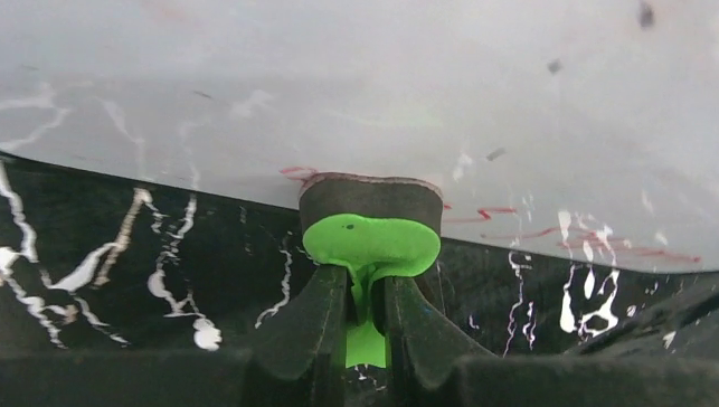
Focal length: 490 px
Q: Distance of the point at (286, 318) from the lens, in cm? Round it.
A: 9 cm
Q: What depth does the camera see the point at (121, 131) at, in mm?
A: 134 mm
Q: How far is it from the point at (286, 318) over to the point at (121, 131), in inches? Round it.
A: 3 in
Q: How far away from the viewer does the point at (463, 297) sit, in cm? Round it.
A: 21 cm
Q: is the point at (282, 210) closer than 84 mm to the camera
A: nope
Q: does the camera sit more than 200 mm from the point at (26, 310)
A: nope
